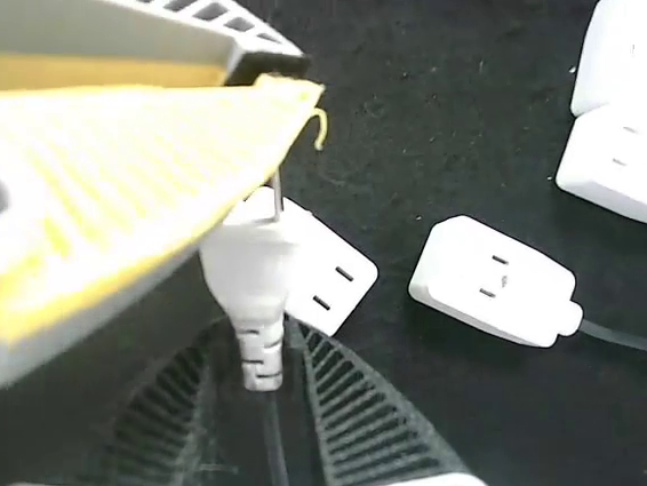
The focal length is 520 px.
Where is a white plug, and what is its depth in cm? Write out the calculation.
Location: (479, 276)
Endpoints: (423, 250), (580, 322)
Size in the image = sqrt((580 - 423)^2 + (322 - 250)^2) = 173 px
Actual size: about 5.8 cm
Depth = focal length * actual size / size in the image = 520 * 5.8 / 173 = 17.4 cm
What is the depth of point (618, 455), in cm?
19.0
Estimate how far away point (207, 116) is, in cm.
7.0
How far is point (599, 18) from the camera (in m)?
0.194
